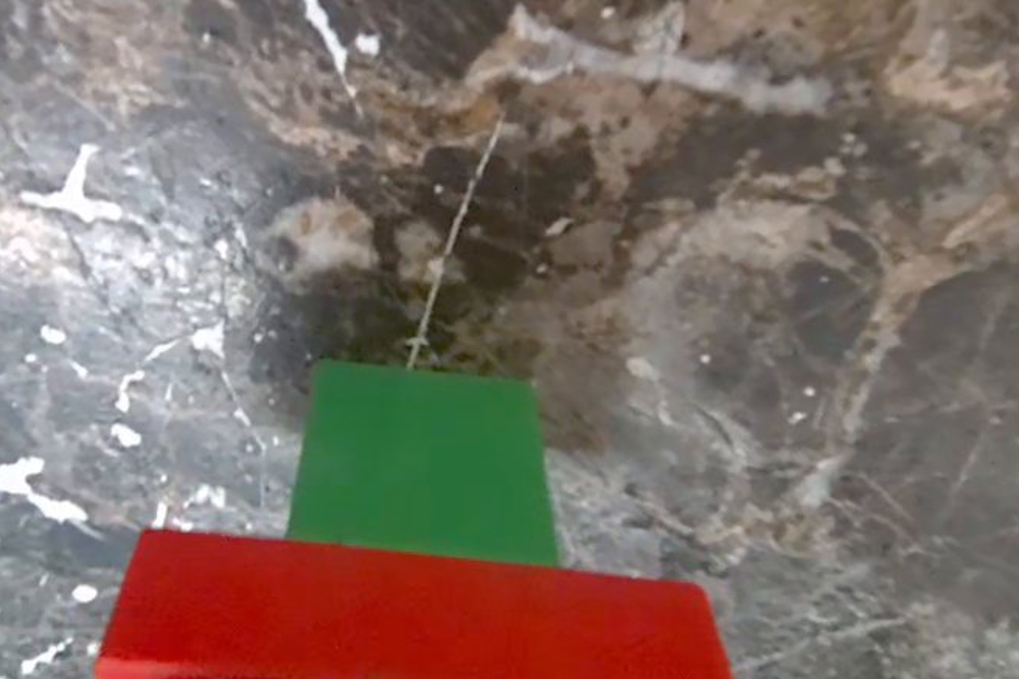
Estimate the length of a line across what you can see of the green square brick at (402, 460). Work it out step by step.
Actual span ≈ 3.1 cm
Edge pixels: (302, 451), (544, 473)
Apparent span = √((544 - 302)² + (473 - 451)²) = 243 px
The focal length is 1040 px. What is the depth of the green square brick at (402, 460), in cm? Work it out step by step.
Depth = focal length × actual span / apparent span = 1040 × 3.1 / 243 = 13.3 cm
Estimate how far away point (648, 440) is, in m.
0.157
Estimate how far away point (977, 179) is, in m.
0.139
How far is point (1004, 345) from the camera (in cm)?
14.8
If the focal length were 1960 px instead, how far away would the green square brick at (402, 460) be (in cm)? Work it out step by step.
Depth = focal length × actual span / apparent span = 1960 × 3.1 / 243 = 25.0 cm
